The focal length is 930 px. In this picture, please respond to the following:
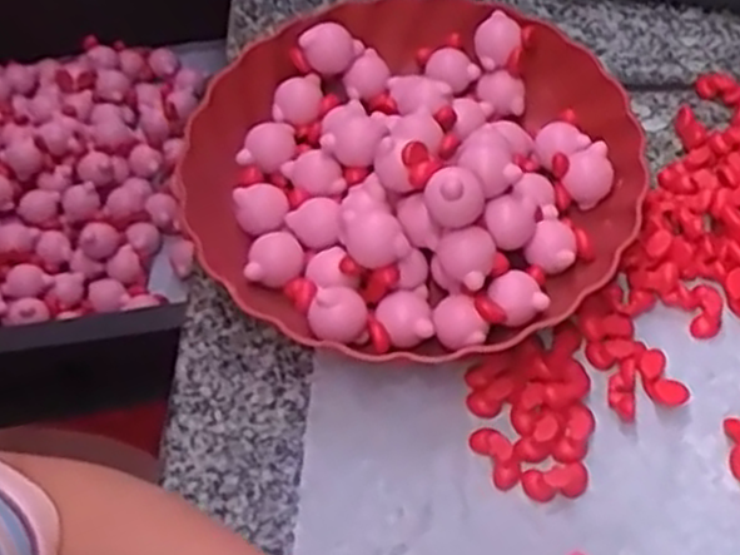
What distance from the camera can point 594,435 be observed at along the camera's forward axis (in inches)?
17.74

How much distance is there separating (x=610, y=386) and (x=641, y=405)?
0.060 ft

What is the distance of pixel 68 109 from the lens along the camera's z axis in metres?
0.878

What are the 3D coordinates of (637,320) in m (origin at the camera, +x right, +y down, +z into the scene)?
(0.143, 0.023, 0.483)

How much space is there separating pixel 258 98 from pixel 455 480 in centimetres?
25.4

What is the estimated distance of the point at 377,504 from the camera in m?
0.443

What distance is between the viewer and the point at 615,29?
23.46 inches

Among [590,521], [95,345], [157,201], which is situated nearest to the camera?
[590,521]

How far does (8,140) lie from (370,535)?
0.558 m

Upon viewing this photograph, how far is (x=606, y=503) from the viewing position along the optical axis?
0.434m

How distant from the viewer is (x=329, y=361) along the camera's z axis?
0.485 meters

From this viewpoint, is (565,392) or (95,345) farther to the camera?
(95,345)

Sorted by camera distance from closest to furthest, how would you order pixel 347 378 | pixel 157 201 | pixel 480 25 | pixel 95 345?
pixel 347 378
pixel 480 25
pixel 95 345
pixel 157 201

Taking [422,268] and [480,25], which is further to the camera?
[480,25]

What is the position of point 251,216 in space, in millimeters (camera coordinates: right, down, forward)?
(-63, -33, 509)

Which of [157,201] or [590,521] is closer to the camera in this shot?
[590,521]

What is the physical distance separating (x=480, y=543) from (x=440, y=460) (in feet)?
0.145

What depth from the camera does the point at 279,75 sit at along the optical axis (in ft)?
1.805

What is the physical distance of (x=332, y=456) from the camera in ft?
1.513

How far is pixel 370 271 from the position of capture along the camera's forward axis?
0.472m

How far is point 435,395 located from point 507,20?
0.225 meters

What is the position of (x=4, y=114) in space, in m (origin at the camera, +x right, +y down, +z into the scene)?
(-0.319, -0.144, 0.856)

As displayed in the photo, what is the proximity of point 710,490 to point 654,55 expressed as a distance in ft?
0.945
